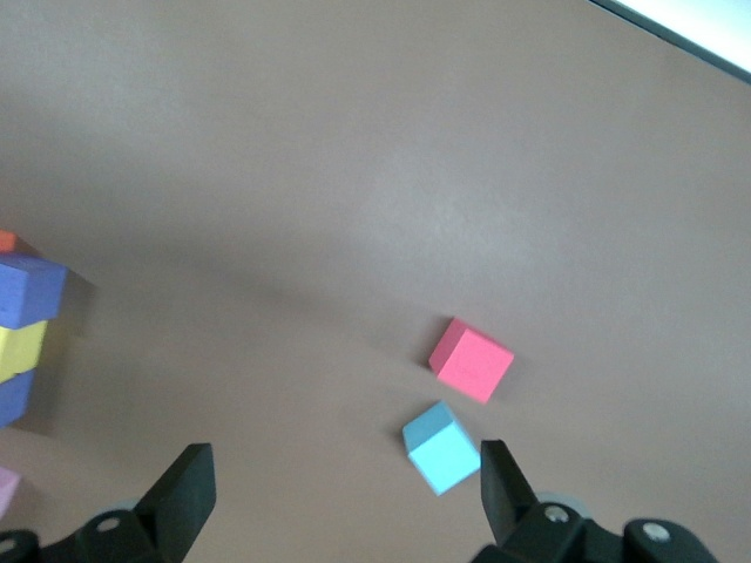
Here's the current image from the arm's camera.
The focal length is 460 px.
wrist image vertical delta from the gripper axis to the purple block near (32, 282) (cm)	2.8 up
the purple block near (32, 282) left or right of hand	left
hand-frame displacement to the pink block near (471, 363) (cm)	10.8 to the right; 5.5 down; 29.2 forward
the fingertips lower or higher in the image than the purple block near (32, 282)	lower
